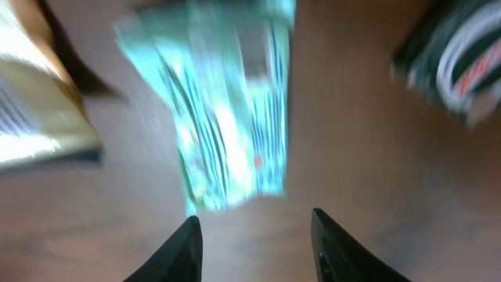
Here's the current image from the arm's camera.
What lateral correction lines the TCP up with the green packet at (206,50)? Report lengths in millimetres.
Left 19 millimetres.
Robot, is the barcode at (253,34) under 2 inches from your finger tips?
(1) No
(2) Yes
(1)
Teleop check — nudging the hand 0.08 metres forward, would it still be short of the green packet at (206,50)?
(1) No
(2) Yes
(1)
